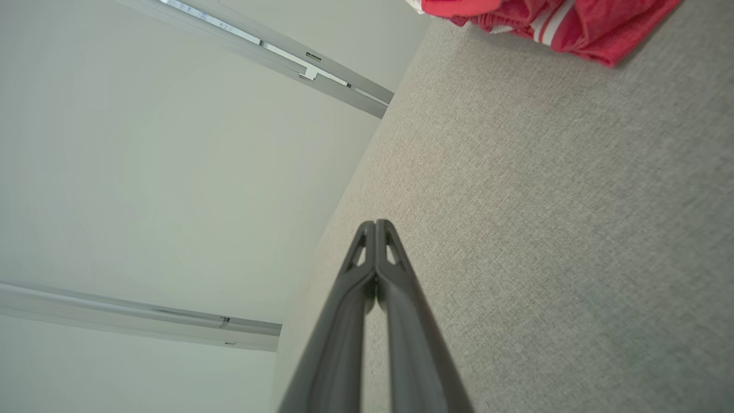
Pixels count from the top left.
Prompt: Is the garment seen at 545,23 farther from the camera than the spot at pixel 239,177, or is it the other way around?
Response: The spot at pixel 239,177

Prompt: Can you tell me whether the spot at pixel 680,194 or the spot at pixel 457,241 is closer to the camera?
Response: The spot at pixel 680,194

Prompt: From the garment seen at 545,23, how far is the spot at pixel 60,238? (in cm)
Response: 129.5 cm

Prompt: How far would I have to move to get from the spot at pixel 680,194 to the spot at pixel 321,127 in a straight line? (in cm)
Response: 72.6 cm

